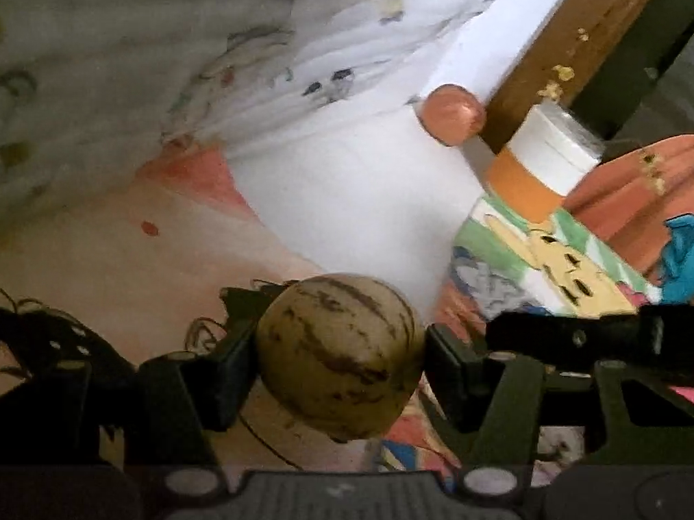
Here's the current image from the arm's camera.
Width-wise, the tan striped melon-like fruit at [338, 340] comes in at 5 centimetres.
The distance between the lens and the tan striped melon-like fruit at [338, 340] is 13 centimetres.
